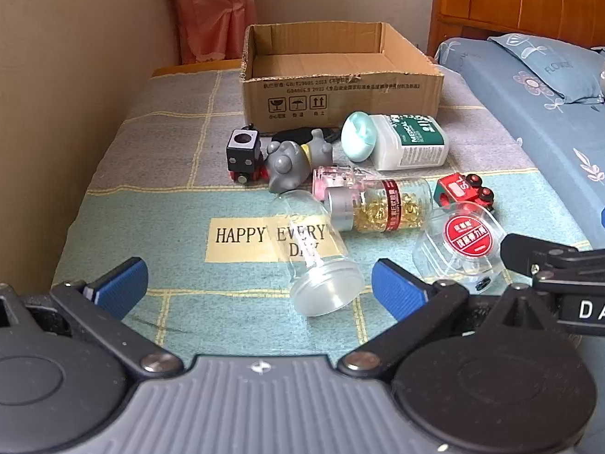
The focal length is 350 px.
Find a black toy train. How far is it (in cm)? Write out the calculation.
Pixel: (245, 158)
Edge pixels: (239, 129), (249, 182)
Size in pixels = √((249 - 239)² + (182 - 129)²) = 54 px
True size ≈ 5.6 cm
Depth = focal length · true size / size in pixels = 350 · 5.6 / 54 = 36.3 cm
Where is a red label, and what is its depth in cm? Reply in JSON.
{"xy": [465, 233], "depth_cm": 24.1}
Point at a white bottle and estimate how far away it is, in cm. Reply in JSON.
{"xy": [409, 141], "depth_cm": 33.6}
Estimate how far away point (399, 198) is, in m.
0.275
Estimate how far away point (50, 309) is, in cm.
8.1
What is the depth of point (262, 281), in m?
0.274
